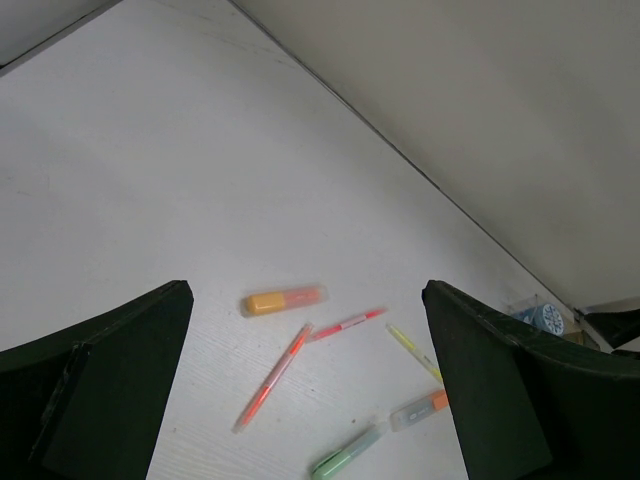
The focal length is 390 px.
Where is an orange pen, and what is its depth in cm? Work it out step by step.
Location: (283, 364)
Endpoints: (236, 432), (310, 323)
Span in pixels = √((310 - 236)² + (432 - 323)²) = 132 px
Real span ≈ 15.3 cm
Depth = focal length × real span / span in pixels = 390 × 15.3 / 132 = 45.2 cm
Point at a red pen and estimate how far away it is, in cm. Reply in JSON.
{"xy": [358, 319], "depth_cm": 54.8}
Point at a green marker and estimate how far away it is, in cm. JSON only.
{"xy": [338, 459], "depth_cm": 44.5}
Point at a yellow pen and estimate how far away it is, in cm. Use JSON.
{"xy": [396, 334], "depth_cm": 58.2}
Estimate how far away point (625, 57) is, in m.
0.54
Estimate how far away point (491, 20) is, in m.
0.56
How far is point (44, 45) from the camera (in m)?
0.44
